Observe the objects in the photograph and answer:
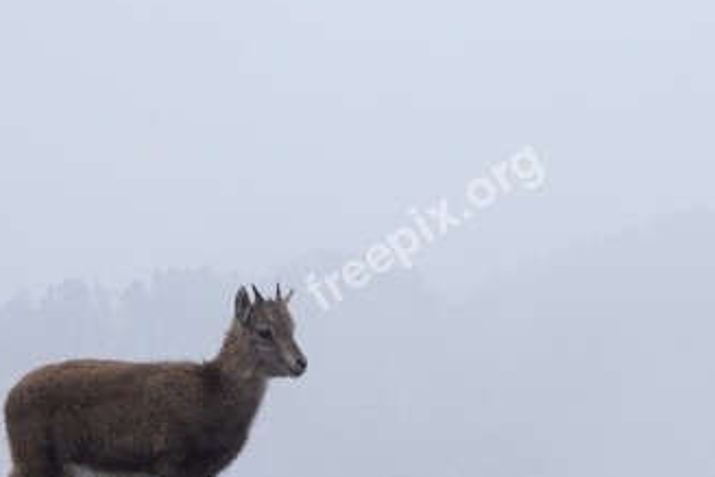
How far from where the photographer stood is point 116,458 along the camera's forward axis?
617 inches

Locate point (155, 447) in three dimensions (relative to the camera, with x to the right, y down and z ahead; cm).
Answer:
(-205, 214, 1556)

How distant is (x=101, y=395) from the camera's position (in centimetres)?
1580

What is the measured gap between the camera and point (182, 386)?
15923 millimetres

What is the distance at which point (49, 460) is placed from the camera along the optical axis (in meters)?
15.9

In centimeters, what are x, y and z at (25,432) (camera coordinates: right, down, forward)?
(-341, 201, 1585)

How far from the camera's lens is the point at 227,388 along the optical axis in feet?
52.9

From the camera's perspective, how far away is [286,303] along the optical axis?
55.7 feet

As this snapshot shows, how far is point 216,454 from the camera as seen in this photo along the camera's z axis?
51.9ft

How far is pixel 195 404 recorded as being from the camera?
1582 centimetres

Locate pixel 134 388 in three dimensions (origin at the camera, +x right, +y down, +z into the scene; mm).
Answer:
(-2294, 1563, 15789)

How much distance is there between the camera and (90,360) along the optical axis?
16751mm
